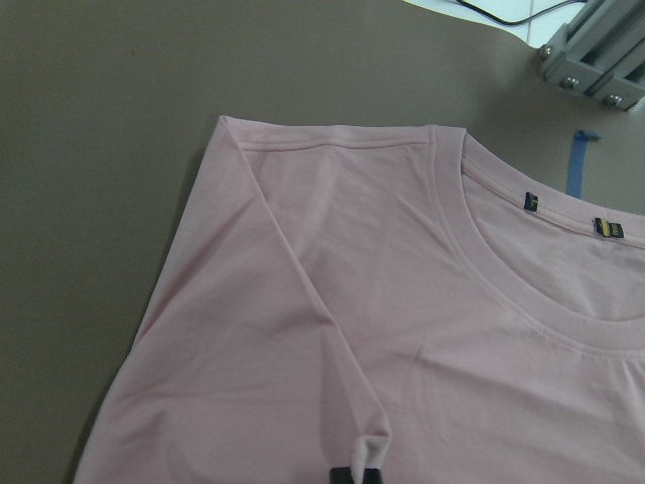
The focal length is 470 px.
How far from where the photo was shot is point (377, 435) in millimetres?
202

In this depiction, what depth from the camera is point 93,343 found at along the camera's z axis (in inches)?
8.28

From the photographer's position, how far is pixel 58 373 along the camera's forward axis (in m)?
0.204

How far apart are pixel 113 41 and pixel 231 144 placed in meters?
0.093

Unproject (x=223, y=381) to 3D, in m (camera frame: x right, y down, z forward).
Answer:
(-0.045, 0.062, 0.214)

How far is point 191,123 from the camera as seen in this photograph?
0.259m

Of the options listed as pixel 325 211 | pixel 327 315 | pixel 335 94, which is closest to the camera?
pixel 327 315

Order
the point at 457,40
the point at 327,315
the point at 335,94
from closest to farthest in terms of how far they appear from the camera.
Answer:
the point at 327,315 < the point at 335,94 < the point at 457,40

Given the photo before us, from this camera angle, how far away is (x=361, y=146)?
0.899 ft

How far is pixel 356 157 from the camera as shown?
0.888ft

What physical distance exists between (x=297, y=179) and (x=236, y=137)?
0.136ft

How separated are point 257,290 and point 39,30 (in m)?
0.193

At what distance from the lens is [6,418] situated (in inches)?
7.63

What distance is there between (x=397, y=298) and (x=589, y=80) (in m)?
0.200

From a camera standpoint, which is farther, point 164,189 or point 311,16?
point 311,16

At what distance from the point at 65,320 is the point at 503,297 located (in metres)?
0.220

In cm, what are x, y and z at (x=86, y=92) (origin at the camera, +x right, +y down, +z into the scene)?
(-12.8, -8.2, 25.3)

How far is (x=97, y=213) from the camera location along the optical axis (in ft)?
0.759

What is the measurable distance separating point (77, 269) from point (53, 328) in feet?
0.093

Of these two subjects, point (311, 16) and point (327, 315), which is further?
point (311, 16)

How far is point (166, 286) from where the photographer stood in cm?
22.5

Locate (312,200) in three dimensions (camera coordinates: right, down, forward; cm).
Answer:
(-0.5, -2.4, 25.6)
